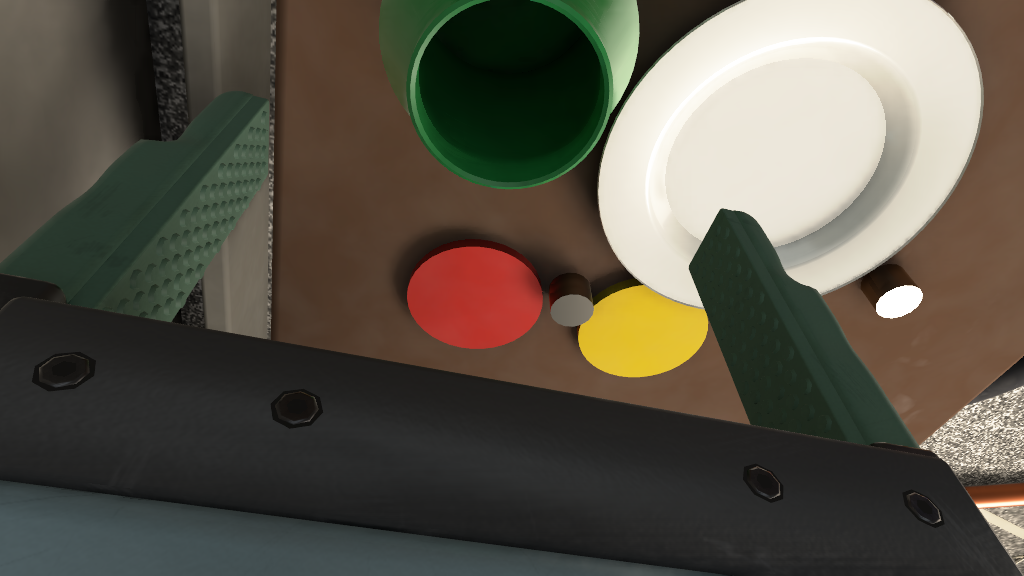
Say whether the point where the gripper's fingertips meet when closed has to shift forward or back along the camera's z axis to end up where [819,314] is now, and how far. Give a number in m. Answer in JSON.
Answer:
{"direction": "back", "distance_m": 0.027}

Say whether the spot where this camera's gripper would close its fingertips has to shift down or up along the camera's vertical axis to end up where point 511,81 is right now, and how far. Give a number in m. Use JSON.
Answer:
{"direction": "up", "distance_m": 0.078}

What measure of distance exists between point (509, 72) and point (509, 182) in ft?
0.445

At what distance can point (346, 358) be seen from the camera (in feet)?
0.214

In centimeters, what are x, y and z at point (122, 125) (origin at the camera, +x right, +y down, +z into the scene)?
(-65.7, -27.4, 101.7)

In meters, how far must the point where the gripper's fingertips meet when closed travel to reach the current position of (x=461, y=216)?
0.219

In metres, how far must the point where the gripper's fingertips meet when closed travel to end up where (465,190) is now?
0.209

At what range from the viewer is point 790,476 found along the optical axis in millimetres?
69

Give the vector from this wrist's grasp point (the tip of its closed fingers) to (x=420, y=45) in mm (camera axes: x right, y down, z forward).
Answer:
(-22, -42, 14)

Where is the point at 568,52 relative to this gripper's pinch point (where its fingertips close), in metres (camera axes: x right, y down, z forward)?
(0.031, -0.091, 0.145)

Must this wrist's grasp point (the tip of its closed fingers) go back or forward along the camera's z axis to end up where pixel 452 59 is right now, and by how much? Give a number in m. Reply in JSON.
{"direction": "forward", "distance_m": 0.143}

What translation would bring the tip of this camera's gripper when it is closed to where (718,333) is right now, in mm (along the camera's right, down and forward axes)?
(51, 35, -10)

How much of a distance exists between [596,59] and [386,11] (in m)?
0.099

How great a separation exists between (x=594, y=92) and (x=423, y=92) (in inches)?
2.71

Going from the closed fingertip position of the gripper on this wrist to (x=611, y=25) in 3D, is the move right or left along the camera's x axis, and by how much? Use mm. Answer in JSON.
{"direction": "right", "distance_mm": 33}

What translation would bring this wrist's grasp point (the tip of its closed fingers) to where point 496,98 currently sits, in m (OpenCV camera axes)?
(-0.004, -0.064, 0.130)

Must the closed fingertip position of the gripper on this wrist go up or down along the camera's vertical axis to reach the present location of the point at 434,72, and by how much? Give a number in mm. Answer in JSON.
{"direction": "up", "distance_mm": 70}

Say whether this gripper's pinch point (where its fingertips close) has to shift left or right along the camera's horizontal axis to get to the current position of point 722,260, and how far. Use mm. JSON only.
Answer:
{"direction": "right", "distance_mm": 55}

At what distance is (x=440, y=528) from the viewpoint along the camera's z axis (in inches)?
2.08

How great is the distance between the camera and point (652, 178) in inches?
13.25
